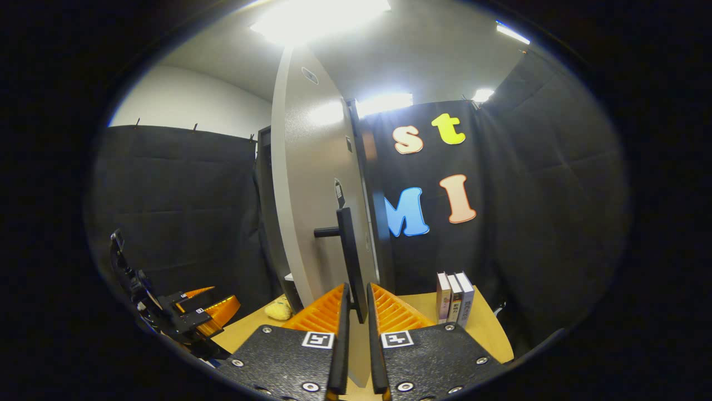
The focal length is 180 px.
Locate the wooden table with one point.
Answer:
(489,329)

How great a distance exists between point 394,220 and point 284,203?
88.6 centimetres

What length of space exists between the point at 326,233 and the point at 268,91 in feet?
8.249

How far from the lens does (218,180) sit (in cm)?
94.1

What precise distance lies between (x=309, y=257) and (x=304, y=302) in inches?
1.83

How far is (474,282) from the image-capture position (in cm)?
79.2

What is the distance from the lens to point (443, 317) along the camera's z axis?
0.493m

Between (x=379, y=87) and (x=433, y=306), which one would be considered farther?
(x=379, y=87)

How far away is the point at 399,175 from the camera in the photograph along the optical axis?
3.267ft

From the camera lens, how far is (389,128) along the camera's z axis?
3.489 feet

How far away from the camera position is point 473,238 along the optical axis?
0.817 metres

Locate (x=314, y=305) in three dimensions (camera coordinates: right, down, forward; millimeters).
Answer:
(-28, 77, 99)

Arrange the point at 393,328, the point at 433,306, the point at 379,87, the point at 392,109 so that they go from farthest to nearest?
the point at 379,87, the point at 392,109, the point at 433,306, the point at 393,328

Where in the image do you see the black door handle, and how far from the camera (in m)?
(349,253), 0.137 m

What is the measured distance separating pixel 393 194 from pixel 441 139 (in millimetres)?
515

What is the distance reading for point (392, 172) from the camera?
1.009 metres

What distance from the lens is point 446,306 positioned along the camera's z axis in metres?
0.479

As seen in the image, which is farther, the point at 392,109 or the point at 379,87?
the point at 379,87

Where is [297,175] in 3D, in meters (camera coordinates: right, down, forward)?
(-0.049, -0.027, 0.140)
